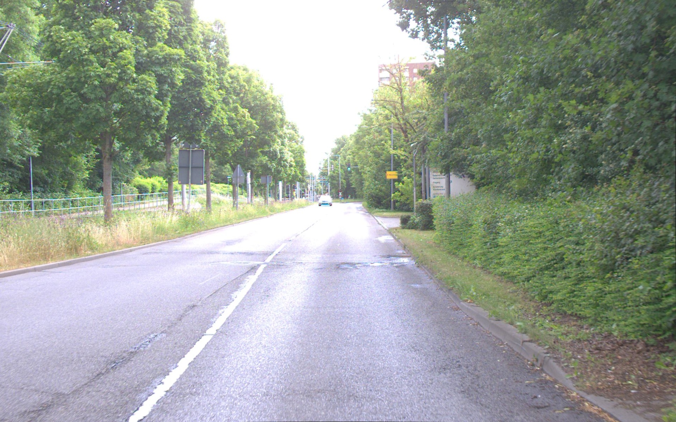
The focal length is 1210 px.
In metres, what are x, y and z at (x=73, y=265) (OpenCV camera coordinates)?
(-5.43, 1.21, 24.99)

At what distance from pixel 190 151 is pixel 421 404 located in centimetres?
4728

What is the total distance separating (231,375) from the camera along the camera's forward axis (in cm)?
1030

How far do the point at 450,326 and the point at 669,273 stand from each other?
487 centimetres

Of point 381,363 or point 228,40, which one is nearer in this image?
point 381,363

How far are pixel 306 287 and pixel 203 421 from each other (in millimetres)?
11982

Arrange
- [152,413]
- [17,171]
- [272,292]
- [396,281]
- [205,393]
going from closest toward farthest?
[152,413] → [205,393] → [272,292] → [396,281] → [17,171]

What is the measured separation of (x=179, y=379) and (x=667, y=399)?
12.9 ft

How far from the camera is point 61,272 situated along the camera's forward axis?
75.8ft

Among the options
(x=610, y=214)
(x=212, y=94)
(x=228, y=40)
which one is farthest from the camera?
(x=228, y=40)

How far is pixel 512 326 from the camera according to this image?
42.9ft

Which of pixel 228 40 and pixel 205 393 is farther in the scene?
pixel 228 40

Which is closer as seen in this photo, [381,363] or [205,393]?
[205,393]

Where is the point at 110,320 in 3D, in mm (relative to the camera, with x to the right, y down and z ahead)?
(-2722, 1370, 14592)

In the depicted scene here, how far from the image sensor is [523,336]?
12352 millimetres

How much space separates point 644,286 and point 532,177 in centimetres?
866

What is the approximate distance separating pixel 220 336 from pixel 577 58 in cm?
503

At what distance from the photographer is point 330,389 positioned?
970cm

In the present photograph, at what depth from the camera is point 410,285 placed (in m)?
20.7

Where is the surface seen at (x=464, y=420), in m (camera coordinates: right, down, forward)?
(0.89, 1.47, 8.33)

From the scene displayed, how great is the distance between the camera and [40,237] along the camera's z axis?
2569 centimetres

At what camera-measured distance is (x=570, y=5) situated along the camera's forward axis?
1575 centimetres

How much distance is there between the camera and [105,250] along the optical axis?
3038 centimetres
